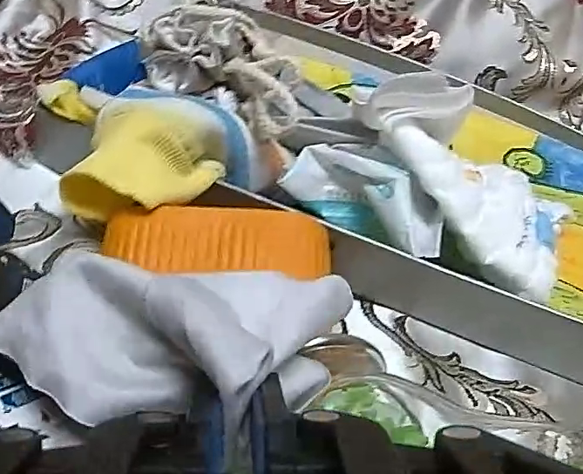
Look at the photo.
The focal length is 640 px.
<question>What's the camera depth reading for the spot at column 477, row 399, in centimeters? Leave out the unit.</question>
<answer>26.7</answer>
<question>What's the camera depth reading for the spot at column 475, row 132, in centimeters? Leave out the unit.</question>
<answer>47.7</answer>
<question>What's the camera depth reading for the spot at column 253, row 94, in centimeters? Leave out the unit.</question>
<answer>29.7</answer>
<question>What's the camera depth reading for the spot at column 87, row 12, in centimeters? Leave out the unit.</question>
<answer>45.4</answer>
